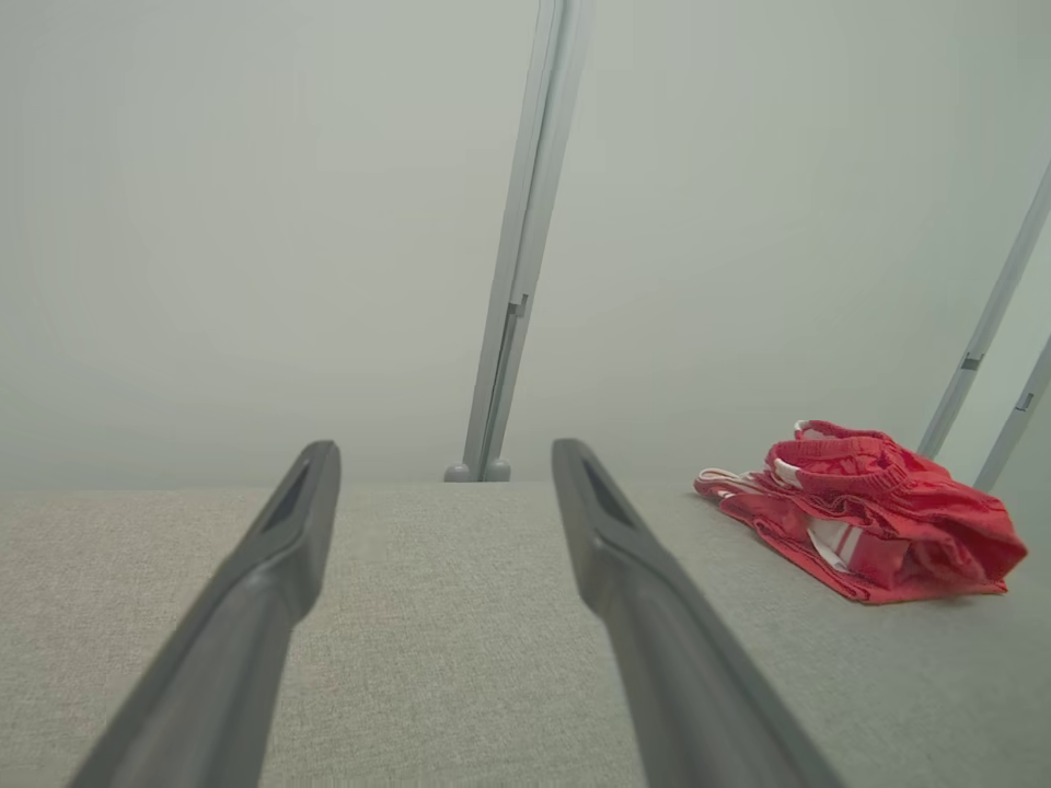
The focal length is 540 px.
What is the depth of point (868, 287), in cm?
93.1
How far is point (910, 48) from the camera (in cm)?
77.0
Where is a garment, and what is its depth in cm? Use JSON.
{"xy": [861, 516], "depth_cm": 40.6}
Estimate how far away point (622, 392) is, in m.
0.878
